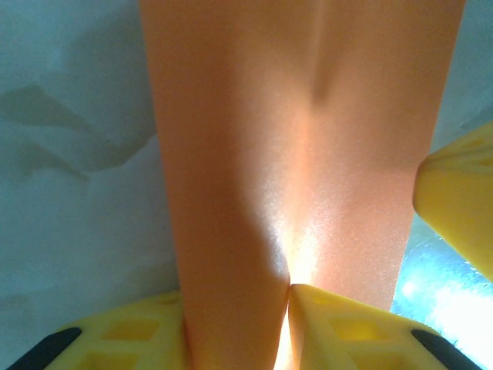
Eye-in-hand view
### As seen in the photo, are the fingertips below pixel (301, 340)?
No.

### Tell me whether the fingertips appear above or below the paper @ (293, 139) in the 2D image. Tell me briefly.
In the 2D image, the fingertips are below the paper @ (293, 139).

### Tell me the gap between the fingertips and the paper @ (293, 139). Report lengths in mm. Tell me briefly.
The gap is 52 mm.

